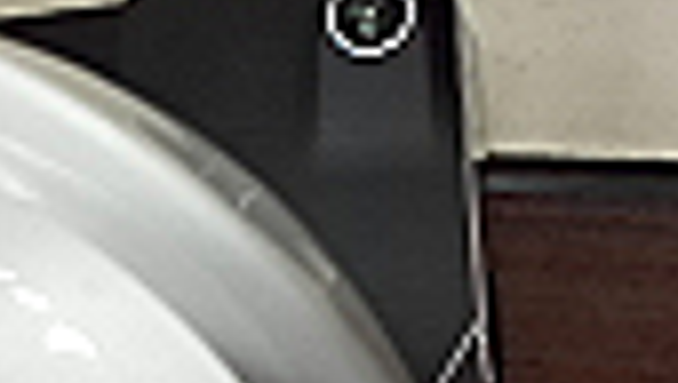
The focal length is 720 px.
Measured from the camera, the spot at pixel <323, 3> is 50.0 centimetres away.
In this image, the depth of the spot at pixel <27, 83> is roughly 11.9 centimetres.
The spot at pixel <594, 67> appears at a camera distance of 68.8 centimetres.
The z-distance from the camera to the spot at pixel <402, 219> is 43.6 centimetres.
